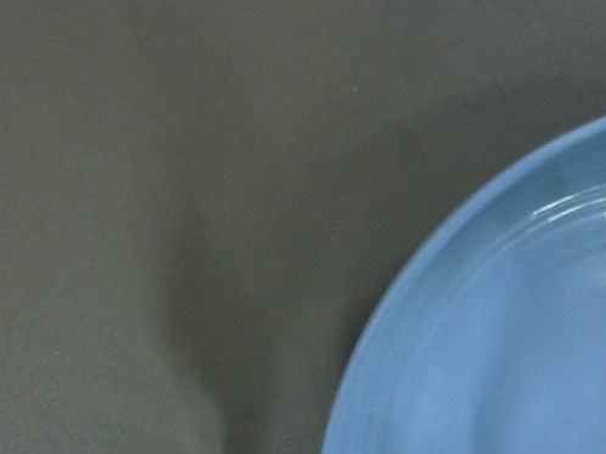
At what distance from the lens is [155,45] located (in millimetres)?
137

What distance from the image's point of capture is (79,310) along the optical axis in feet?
0.478

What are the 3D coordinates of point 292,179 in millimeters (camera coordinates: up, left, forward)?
(12, 3, 148)

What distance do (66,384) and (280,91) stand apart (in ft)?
0.309

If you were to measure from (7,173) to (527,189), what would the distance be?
0.131 metres

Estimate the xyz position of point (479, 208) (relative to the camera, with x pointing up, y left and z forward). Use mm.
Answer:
(5, -46, 148)

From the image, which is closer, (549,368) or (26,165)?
(26,165)

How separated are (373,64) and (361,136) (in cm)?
1.9

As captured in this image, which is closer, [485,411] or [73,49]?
[73,49]

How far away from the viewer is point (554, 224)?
0.153 meters

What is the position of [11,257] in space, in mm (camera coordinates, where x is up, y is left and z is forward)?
(-7, 72, 141)

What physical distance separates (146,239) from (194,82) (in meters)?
0.041

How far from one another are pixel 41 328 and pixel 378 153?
9.8 cm

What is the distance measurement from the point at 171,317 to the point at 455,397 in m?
0.081

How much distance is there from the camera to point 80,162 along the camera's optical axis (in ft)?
0.456

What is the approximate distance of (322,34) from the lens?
0.467 ft

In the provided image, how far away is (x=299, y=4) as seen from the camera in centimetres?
14.0

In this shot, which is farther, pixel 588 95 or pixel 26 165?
pixel 588 95

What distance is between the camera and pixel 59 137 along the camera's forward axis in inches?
5.40

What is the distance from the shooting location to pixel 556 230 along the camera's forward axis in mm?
153

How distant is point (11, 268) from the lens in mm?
141
